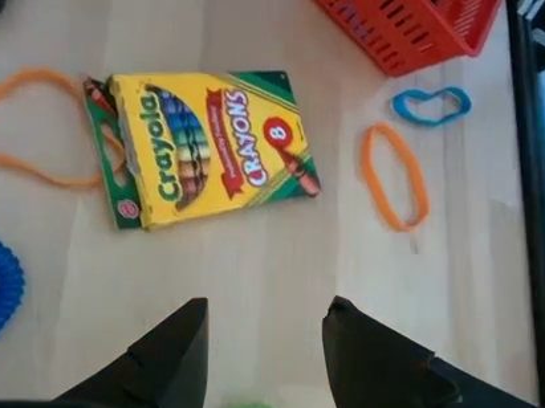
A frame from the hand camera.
How much further along its pointing direction must the tool tip go to reach the level of the red basket at (411, 33), in cm? No need to be exact. Write numbers in words.
=> eighteen centimetres
Is the red basket at (411, 33) leftward or rightward of the gripper?
=> right
